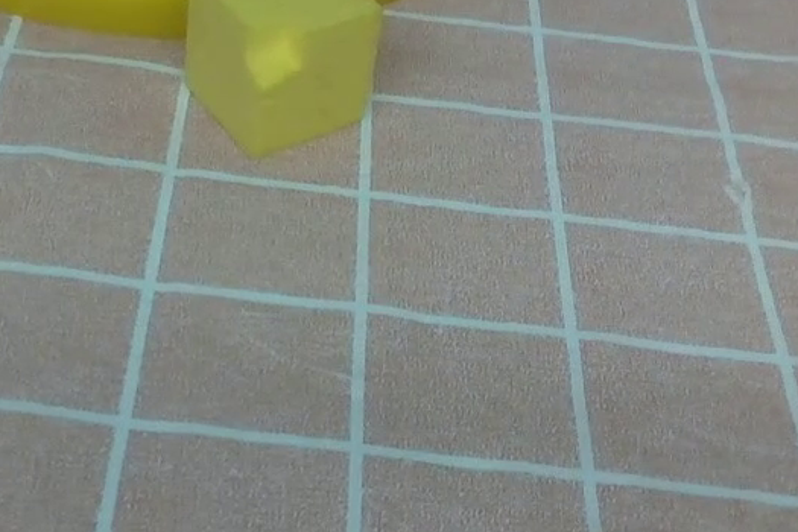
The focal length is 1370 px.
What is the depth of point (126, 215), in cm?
34.9
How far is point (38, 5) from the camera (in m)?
0.40
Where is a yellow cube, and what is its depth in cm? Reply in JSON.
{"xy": [283, 29], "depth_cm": 34.7}
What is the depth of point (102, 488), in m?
0.29
